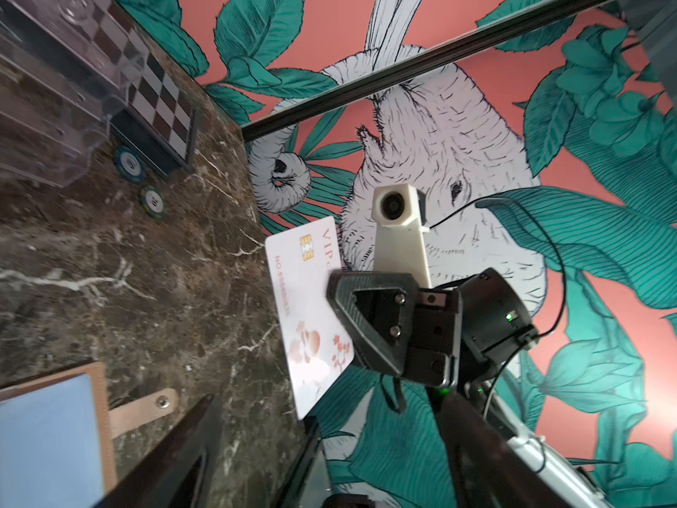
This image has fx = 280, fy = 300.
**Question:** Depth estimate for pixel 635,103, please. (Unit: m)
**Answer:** ~0.643 m

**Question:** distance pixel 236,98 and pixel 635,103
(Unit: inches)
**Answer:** ~35.4 in

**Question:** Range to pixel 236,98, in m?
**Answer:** ~0.668 m

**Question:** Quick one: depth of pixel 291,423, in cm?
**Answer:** ~58.3 cm

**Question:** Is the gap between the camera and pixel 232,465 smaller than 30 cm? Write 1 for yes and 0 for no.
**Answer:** 0

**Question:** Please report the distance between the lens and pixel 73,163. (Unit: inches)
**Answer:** ~9.6 in

